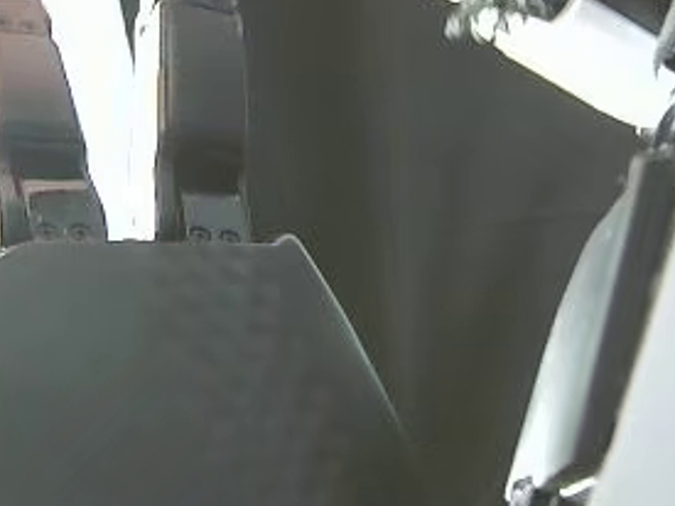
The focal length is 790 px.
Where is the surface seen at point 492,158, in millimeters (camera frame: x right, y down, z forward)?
(187, -118, 1004)

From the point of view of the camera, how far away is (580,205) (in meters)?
1.015

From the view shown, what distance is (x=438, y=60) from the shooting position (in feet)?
3.174

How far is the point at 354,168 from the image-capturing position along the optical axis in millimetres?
1017

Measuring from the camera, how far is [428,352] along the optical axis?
108.4 centimetres

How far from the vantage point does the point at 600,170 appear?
3.266 ft

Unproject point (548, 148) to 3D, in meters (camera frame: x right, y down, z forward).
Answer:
(0.252, -0.127, 0.994)

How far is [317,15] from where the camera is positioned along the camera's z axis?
0.927m

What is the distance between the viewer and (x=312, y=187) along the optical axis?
37.76 inches

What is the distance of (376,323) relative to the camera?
1071mm

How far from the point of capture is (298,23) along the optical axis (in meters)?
0.898

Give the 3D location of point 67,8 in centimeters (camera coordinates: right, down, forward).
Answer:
(-21.7, -19.8, 60.0)

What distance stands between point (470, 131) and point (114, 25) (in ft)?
1.630
